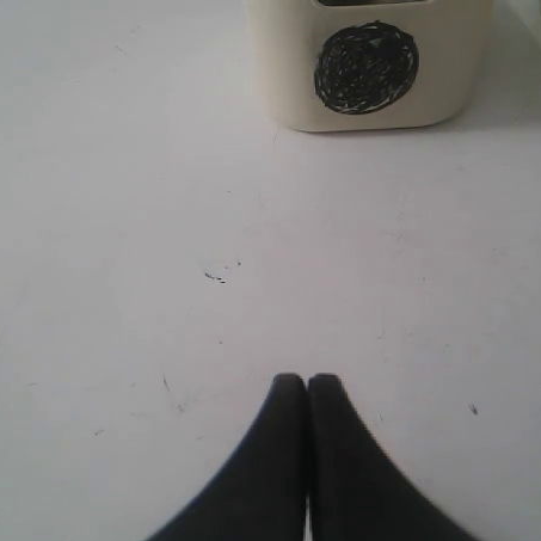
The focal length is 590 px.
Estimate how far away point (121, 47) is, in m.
0.550
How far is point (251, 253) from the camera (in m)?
0.337
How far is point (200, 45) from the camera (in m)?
0.547
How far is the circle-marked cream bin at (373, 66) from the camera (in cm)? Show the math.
Real size ≈ 15.1 cm
Opposite edges: (258, 65), (478, 65)
Size in pixels = 478 − 258 = 220 px
Depth = focal length × real size / size in pixels = 590 × 15.1 / 220 = 40.5 cm
